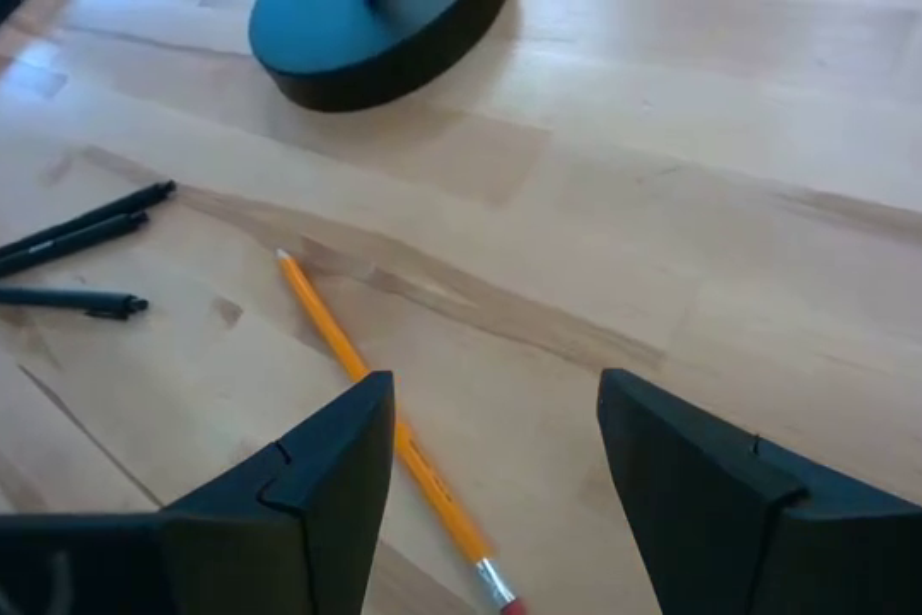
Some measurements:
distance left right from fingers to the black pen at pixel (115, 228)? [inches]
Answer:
left: 8.2 inches
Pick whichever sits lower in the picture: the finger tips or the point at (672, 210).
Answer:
the finger tips
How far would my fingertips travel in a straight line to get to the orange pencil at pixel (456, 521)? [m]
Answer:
0.089 metres
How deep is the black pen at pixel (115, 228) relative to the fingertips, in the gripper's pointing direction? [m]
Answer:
0.216 metres
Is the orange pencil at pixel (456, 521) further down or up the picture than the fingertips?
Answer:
down
